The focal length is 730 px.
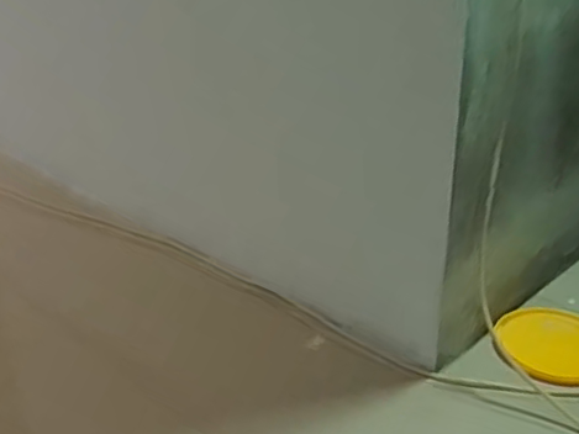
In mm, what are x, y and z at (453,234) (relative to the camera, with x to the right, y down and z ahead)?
(235, 26, 1044)

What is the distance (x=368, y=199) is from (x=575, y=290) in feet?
1.469

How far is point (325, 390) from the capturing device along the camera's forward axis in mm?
1160

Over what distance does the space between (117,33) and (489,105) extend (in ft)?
4.876

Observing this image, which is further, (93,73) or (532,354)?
(93,73)

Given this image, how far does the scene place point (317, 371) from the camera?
1167 mm

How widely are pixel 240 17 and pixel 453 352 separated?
4.285 ft

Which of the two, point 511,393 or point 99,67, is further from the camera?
point 99,67

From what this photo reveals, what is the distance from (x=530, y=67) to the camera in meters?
1.031

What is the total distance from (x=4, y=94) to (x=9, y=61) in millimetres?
104

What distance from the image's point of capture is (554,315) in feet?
4.064

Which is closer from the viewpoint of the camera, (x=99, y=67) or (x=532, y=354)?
(x=532, y=354)

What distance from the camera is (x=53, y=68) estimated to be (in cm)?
227.1

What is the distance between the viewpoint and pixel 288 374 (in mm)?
1161

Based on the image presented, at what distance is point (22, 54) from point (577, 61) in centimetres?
171.3

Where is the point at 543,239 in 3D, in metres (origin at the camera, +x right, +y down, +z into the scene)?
(0.450, 0.040, 1.286)

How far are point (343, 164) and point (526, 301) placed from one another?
41.8 cm

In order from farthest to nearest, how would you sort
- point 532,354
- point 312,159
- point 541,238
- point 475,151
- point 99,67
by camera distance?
point 99,67 → point 312,159 → point 541,238 → point 532,354 → point 475,151

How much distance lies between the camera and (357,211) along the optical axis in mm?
1333

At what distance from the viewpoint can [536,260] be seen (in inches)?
51.11

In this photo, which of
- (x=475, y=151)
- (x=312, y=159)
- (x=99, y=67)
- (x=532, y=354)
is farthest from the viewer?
(x=99, y=67)

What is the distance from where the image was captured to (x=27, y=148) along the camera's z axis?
235.8cm

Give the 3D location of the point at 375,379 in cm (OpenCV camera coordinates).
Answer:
(13.8, 25.9, 116.7)
